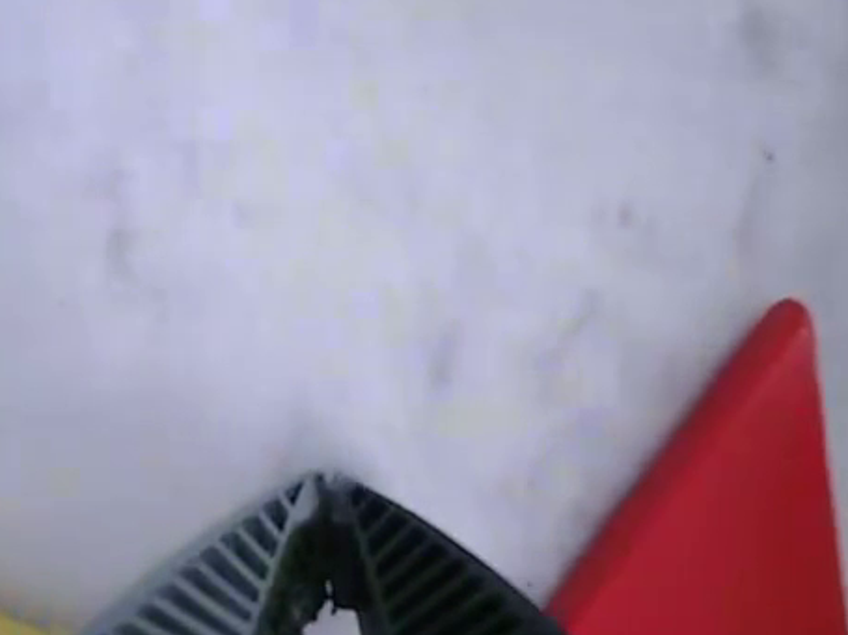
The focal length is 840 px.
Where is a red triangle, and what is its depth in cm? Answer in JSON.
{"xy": [735, 591], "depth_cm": 10.8}
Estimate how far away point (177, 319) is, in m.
0.109
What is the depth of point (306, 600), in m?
0.108
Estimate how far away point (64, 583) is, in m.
0.118
